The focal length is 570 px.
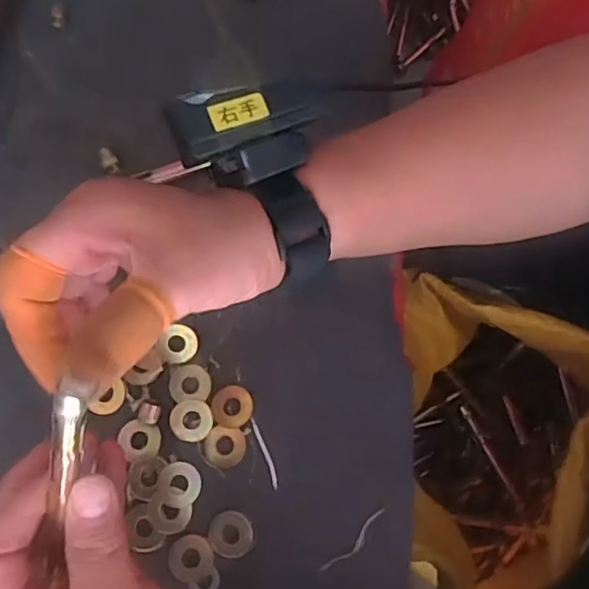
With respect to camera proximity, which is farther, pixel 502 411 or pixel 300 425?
pixel 502 411

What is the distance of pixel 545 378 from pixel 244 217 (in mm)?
453

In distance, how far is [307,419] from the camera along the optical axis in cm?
33.3

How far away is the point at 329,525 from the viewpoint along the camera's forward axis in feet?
1.03

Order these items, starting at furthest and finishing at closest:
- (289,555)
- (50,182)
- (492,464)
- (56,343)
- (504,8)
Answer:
(492,464)
(504,8)
(50,182)
(289,555)
(56,343)

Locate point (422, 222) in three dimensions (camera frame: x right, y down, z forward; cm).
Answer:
(6.3, -3.6, 28.2)

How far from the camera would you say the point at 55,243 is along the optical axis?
210mm

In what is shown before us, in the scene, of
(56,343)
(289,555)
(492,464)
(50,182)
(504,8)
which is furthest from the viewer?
(492,464)

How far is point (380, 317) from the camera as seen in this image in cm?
34.6

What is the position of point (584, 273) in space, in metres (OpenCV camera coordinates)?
(0.253, -0.018, 0.500)

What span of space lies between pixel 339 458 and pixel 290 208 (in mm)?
157

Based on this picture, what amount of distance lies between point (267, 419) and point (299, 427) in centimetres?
1.9

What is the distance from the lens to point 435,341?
508 millimetres

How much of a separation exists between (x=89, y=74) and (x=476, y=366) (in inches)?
17.17

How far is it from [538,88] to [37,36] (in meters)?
0.34

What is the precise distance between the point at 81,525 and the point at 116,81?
0.30m

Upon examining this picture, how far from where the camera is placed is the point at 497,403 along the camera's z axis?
1.900 feet

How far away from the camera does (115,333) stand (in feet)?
0.64

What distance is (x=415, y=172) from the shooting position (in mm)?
270

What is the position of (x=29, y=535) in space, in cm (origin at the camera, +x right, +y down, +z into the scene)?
(-10.5, 9.6, 22.7)

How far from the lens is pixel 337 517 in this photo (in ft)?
1.04

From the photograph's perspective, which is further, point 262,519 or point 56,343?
point 262,519

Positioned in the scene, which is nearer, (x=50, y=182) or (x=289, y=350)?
(x=289, y=350)
